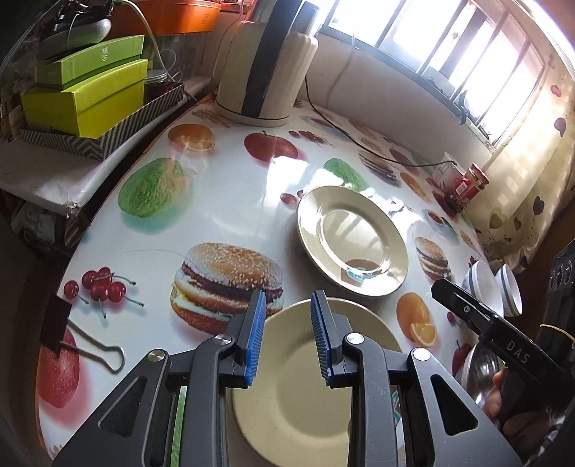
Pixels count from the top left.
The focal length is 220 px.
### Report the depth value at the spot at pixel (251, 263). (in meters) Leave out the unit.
0.197

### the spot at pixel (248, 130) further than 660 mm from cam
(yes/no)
no

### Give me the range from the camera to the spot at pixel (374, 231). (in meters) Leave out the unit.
0.265

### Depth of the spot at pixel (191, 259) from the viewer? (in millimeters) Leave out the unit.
179

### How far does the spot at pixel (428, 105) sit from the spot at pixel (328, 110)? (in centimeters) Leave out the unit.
30.3

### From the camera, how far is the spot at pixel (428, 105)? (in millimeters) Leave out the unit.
445

